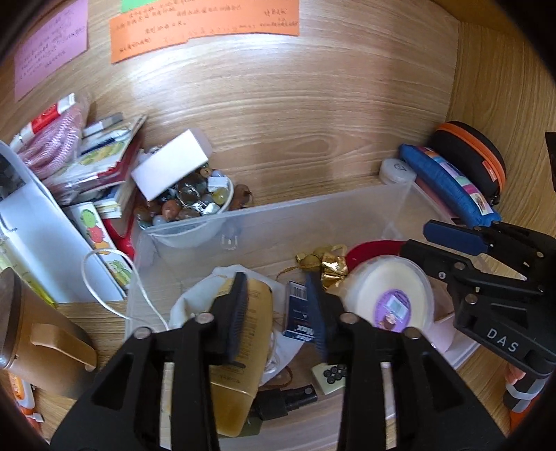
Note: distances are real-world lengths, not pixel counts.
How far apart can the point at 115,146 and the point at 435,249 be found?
0.798 feet

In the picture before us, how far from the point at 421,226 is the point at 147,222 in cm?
26.9

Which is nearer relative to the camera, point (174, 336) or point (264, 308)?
point (174, 336)

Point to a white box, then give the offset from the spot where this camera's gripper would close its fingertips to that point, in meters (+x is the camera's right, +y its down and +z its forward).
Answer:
(173, 169), offset (-0.091, -0.084, 0.038)

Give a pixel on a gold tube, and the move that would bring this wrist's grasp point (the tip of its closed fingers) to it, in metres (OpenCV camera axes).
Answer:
(250, 347), offset (-0.014, 0.028, -0.034)

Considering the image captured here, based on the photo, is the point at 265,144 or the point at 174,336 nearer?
the point at 174,336

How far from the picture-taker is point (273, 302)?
14.5 centimetres

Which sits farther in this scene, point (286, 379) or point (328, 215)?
point (328, 215)

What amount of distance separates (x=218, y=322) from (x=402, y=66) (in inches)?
14.45

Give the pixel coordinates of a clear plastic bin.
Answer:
(313,215)

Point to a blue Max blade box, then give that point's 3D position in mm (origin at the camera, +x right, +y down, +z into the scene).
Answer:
(298, 314), at (14, 60, 134)

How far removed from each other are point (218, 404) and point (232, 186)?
19.4cm

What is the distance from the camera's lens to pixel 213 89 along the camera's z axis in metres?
0.190

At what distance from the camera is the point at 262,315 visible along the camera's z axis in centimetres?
11.7

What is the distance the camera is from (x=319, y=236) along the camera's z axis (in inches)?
7.92

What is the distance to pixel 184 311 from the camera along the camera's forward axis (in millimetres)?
125

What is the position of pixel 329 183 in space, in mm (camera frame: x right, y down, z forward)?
(79, -65, 317)

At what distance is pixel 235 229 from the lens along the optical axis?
170mm

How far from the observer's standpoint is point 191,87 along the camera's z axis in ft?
0.593

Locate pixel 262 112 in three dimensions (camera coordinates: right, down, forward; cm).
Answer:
(-1.8, -13.2, 22.5)

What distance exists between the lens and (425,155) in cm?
26.4
